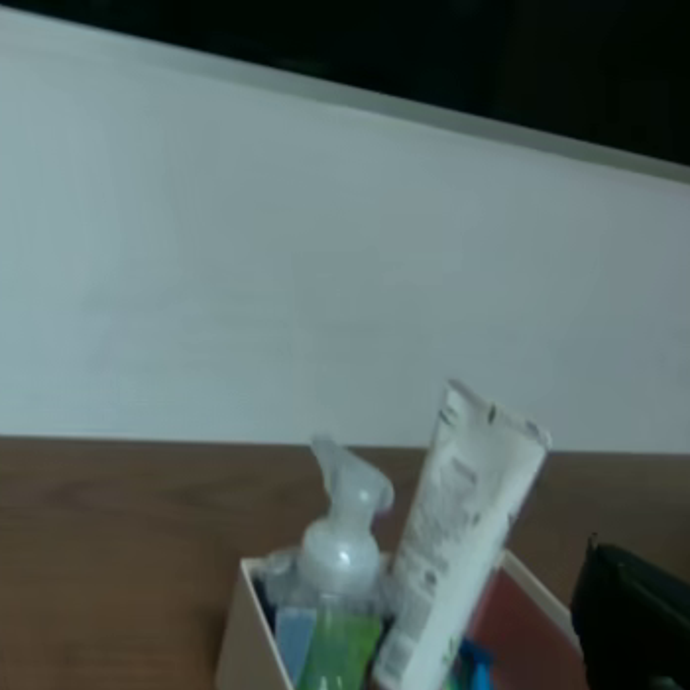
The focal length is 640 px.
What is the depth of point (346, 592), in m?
0.33
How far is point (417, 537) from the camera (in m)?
0.36
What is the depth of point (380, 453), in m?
0.74
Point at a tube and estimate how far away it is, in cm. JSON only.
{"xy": [486, 451], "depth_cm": 33.5}
